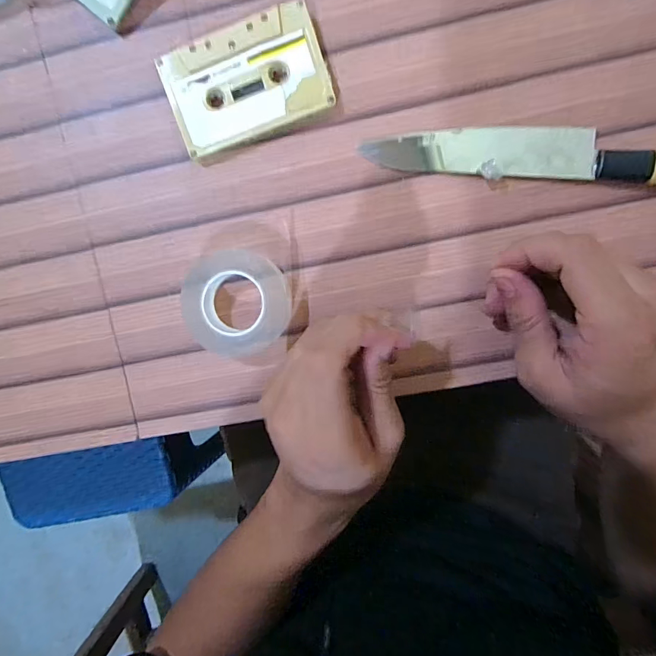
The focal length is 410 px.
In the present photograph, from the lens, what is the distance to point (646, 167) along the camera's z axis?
0.242m

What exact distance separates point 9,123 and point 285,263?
21.3 cm

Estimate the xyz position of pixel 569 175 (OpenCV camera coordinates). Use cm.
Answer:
(14.8, -9.4, 25.1)

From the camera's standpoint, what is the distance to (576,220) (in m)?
0.255

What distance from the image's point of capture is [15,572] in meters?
1.254

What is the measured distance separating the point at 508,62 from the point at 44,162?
310mm

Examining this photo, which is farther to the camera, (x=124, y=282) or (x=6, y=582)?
(x=6, y=582)

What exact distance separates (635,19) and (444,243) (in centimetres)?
16.8

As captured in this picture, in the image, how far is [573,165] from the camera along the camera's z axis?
0.250 m

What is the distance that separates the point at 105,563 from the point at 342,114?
1.428 m

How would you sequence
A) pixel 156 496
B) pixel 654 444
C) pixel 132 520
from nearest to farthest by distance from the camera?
pixel 654 444 → pixel 156 496 → pixel 132 520

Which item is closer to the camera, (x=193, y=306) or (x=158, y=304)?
(x=193, y=306)

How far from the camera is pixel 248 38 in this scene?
24.8 centimetres

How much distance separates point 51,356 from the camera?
29.8 cm

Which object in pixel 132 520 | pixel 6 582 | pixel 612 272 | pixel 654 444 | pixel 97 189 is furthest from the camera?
pixel 6 582

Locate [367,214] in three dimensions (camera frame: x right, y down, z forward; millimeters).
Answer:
(26, -75, 269)

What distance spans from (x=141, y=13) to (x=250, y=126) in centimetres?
10.0

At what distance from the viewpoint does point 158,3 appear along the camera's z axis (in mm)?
257

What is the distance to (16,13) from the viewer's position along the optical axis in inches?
10.37

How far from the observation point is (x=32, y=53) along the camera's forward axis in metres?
0.270

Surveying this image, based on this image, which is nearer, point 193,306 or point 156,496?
point 193,306

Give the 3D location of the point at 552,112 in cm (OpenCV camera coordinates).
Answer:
(13.9, -13.4, 25.3)

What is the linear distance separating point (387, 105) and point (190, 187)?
0.456 ft
